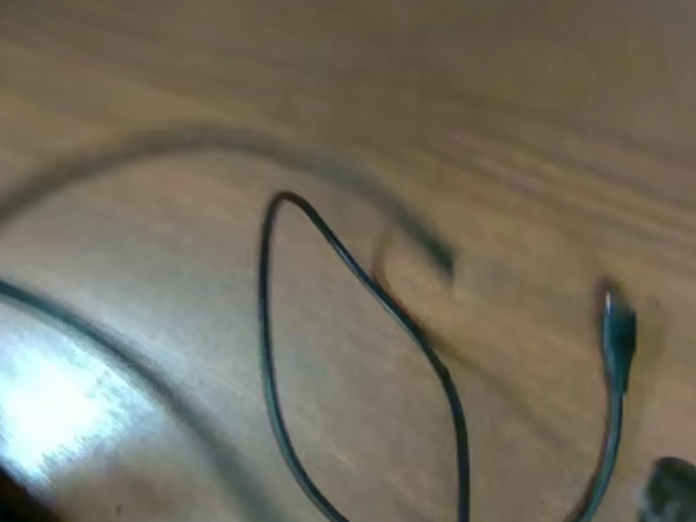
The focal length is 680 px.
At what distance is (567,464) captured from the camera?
32.6 centimetres

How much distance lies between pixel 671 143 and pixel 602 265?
0.069 meters

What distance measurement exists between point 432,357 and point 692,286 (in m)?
0.129

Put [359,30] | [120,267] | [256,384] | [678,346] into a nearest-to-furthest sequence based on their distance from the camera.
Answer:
[678,346] < [256,384] < [359,30] < [120,267]

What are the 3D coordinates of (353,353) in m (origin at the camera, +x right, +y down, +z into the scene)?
(0.003, 0.052, 0.388)

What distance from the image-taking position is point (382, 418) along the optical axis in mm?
371

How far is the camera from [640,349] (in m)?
0.324

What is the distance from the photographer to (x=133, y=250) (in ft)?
1.581

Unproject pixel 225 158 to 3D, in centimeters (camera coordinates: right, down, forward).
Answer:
(-8.5, -7.1, 46.5)

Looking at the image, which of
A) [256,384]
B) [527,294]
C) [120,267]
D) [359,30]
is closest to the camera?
[527,294]

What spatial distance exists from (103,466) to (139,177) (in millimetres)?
204

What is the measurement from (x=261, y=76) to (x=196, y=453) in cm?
25.4

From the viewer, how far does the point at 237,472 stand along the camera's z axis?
402 millimetres

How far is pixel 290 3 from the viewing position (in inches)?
18.68

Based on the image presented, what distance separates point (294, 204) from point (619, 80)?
0.199m

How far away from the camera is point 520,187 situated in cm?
36.8

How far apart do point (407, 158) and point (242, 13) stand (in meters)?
0.189

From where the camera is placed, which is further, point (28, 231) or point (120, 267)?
point (28, 231)

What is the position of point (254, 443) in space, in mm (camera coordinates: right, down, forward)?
(-55, 107, 401)

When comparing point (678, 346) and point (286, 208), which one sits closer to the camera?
point (678, 346)

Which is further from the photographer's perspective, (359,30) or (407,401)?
(359,30)

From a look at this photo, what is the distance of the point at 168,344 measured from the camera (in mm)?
447

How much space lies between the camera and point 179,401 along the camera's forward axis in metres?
0.432
